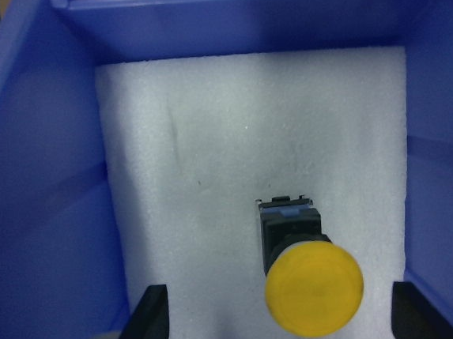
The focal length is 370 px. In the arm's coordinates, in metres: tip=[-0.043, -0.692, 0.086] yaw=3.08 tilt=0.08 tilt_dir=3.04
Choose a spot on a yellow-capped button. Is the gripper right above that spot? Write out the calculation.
Yellow-capped button: at (314, 289)
Where the gripper would land: (277, 293)
Error right in the image ≈ 0.010 m
Error up in the image ≈ 0.012 m
Image right, in the arm's axes = (cos(yaw), sin(yaw)) = (cos(3.08), sin(3.08)) = (-0.998, 0.062)
Image up, in the arm's axes = (-sin(yaw), cos(yaw)) = (-0.062, -0.998)
Move = error right * image right + error up * image up = 0.010 * (-0.998, 0.062) + 0.012 * (-0.062, -0.998) = (-0.011, -0.011) m
New position = tip + move = (-0.043, -0.692) + (-0.011, -0.011) = (-0.054, -0.703) m
Length of the move = sqrt((-0.011)^2 + (-0.011)^2) = 0.016 m
Lined up (within 0.02 m)? 0.016 < 0.02, so yes
